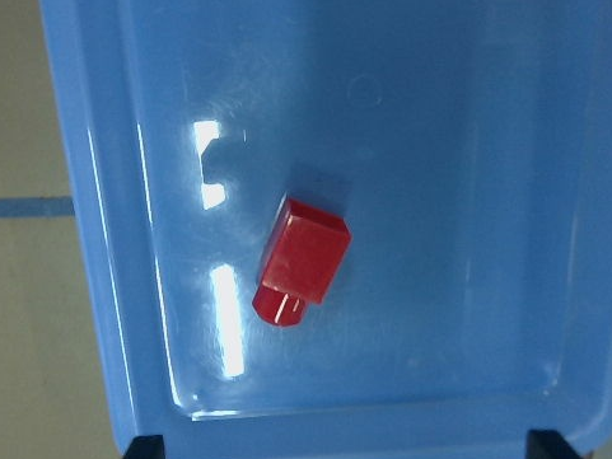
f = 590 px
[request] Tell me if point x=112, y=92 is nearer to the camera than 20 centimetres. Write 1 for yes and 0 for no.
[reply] 0
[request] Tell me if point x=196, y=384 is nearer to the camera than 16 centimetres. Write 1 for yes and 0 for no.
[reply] 0
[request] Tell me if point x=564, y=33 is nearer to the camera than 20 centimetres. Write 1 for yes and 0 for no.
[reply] 0
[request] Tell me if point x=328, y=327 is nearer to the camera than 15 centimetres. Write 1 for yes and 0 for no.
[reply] 0
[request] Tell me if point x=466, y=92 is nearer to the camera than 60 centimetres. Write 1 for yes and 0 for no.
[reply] 1
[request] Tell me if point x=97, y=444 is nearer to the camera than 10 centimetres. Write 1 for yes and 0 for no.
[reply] 0
